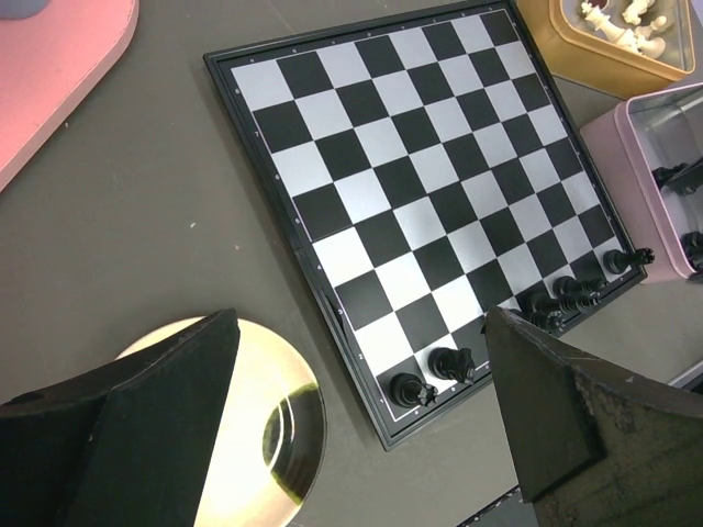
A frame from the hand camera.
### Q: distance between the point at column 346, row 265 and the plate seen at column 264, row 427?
127 mm.

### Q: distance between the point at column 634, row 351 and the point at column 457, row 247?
232 mm.

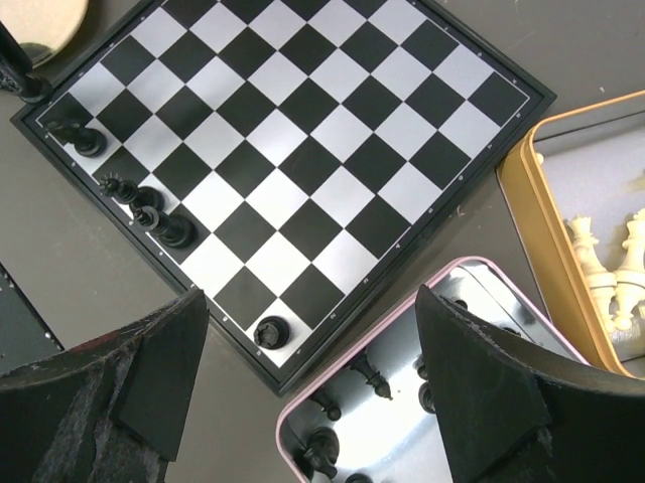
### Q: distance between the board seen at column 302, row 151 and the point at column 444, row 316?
220 mm.

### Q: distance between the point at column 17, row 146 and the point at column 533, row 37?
461 mm.

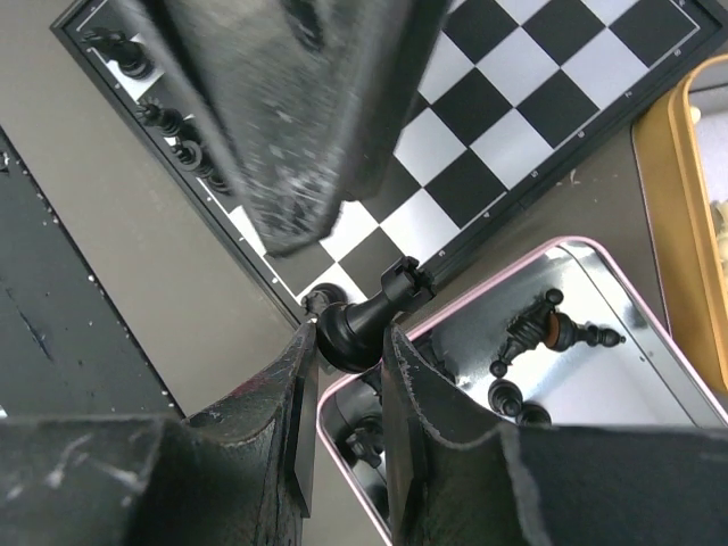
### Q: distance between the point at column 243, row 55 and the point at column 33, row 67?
378 mm.

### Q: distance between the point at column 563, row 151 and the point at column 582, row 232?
53 mm.

